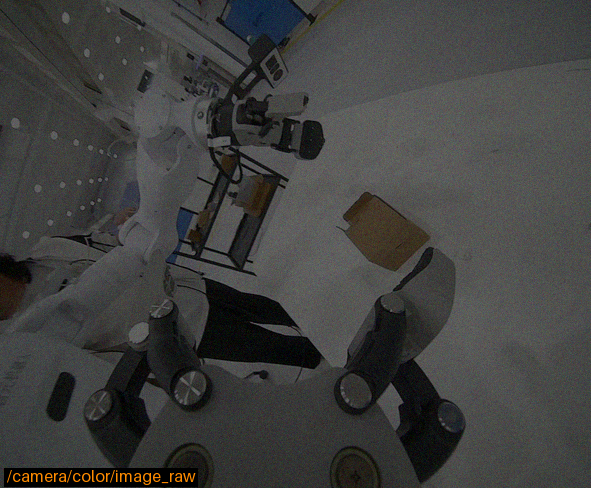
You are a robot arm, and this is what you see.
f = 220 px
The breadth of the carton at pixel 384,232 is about 86 millimetres.
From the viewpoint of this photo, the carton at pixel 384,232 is 341 millimetres away.
